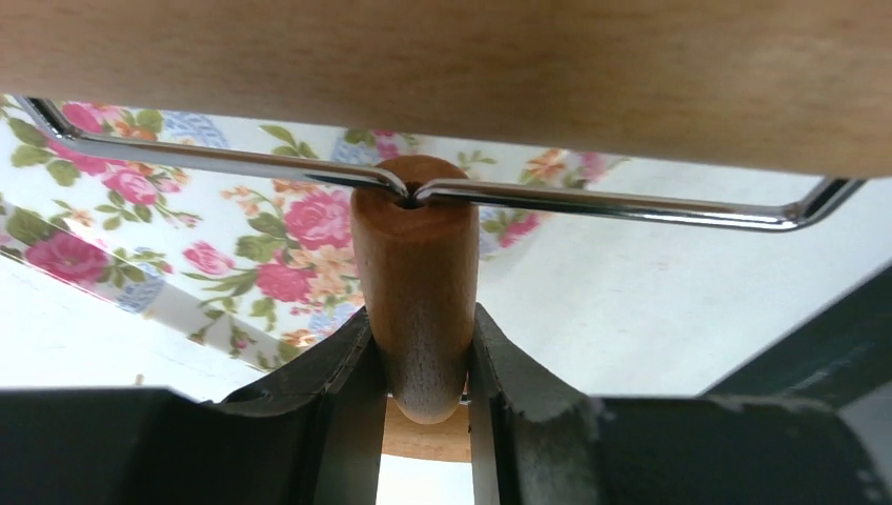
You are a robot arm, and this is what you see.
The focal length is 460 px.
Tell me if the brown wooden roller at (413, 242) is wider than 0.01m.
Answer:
yes
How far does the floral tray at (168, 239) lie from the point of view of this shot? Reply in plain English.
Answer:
From the lens, the floral tray at (168, 239) is about 0.19m away.
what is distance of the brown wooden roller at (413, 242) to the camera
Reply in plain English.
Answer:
Along the camera's viewing axis, the brown wooden roller at (413, 242) is 0.09m out.
